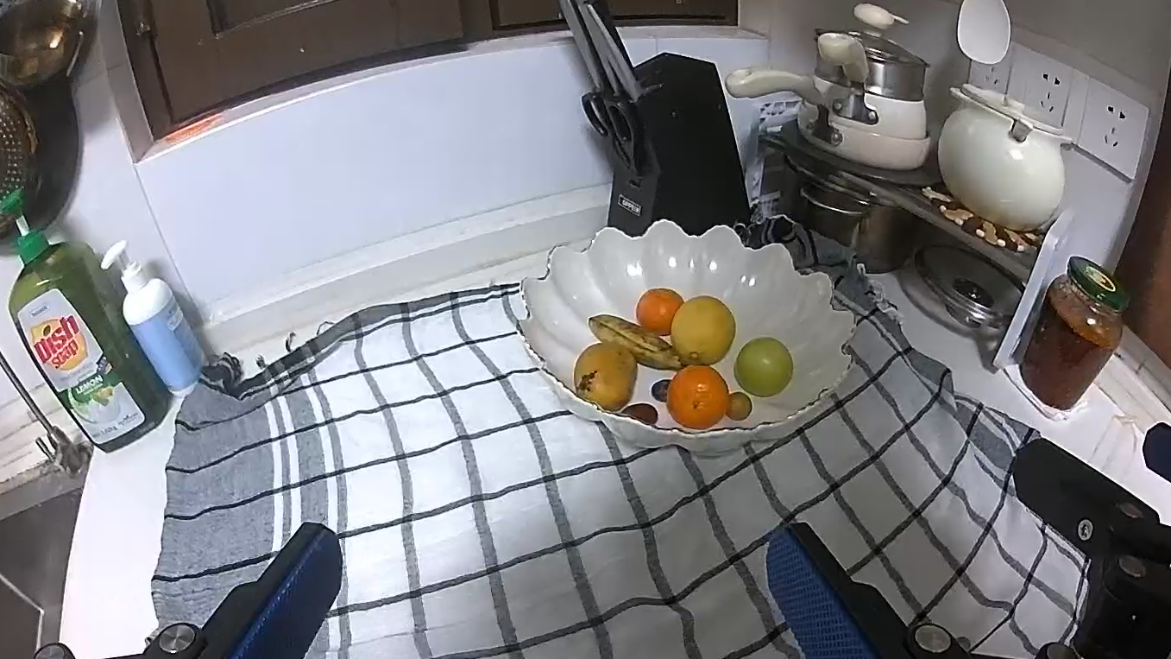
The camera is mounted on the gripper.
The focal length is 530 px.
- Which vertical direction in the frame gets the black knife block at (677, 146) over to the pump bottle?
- down
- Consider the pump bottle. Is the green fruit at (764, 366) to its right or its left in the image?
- right
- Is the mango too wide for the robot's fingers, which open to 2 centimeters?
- yes
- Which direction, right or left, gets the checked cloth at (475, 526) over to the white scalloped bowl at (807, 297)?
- right
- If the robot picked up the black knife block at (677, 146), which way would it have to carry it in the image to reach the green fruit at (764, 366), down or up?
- down
